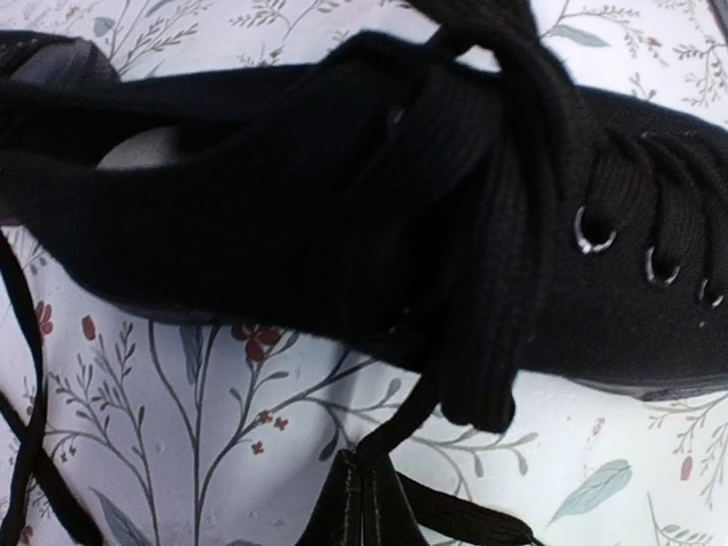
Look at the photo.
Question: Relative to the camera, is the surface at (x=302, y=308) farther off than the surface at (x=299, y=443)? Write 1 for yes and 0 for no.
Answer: 0

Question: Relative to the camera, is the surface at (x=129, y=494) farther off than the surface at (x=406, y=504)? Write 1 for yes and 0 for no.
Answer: 1

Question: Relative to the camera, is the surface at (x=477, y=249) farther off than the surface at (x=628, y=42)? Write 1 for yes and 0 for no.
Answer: 0

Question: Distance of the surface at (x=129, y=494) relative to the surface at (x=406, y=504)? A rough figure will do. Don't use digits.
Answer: Four inches.

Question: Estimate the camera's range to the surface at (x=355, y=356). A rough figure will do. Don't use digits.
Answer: Four inches.

